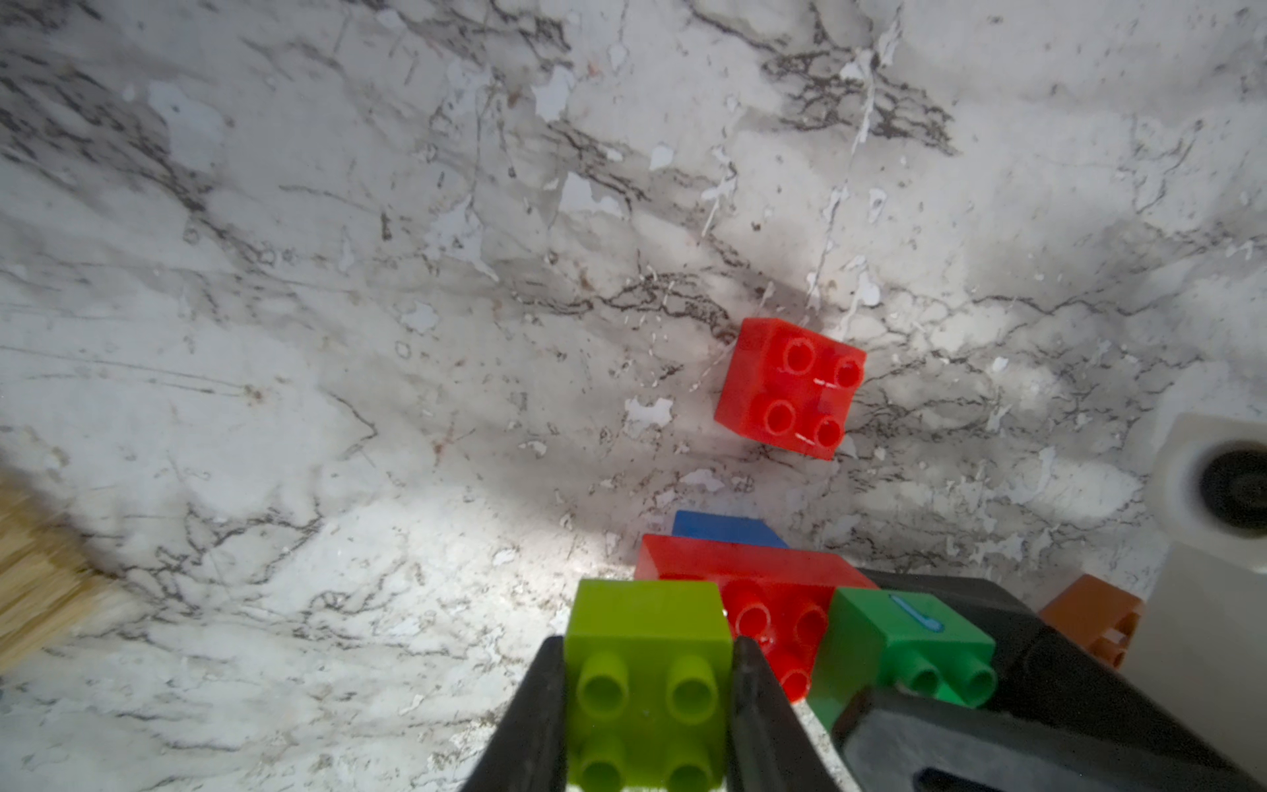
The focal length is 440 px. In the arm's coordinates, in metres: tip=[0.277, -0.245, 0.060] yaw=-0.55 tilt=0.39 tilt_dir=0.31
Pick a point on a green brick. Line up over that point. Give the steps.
Green brick: pixel (895, 641)
Going straight down, the gripper lands at: (639, 655)
Error right in the picture: about 0.053 m
Error up in the picture: about 0.002 m
Picture right, in the arm's axes = (cos(yaw), sin(yaw)) = (cos(-0.55), sin(-0.55)) = (0.853, -0.523)
Picture up, in the arm's axes = (-sin(yaw), cos(yaw)) = (0.523, 0.853)
Move = error right * picture right + error up * picture up = 0.053 * (0.853, -0.523) + 0.002 * (0.523, 0.853) = (0.046, -0.026) m
Goal = tip + move = (0.277, -0.245) + (0.046, -0.026) = (0.323, -0.271) m
Distance to move = sqrt(0.046^2 + (-0.026)^2) = 0.053 m
Lined up already (within 0.02 m)? 0.053 >= 0.02, so no
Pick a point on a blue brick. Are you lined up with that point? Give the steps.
Blue brick: pixel (693, 523)
Going straight down, the gripper lands at: (639, 655)
Error right in the picture: about 0.027 m
Error up in the picture: about 0.008 m
Picture right, in the arm's axes = (cos(yaw), sin(yaw)) = (cos(-0.55), sin(-0.55)) = (0.853, -0.523)
Picture up, in the arm's axes = (-sin(yaw), cos(yaw)) = (0.523, 0.853)
Move = error right * picture right + error up * picture up = 0.027 * (0.853, -0.523) + 0.008 * (0.523, 0.853) = (0.027, -0.007) m
Goal = tip + move = (0.277, -0.245) + (0.027, -0.007) = (0.304, -0.252) m
Distance to move = sqrt(0.027^2 + (-0.007)^2) = 0.028 m
Lined up (within 0.02 m)? 0.028 >= 0.02, so no
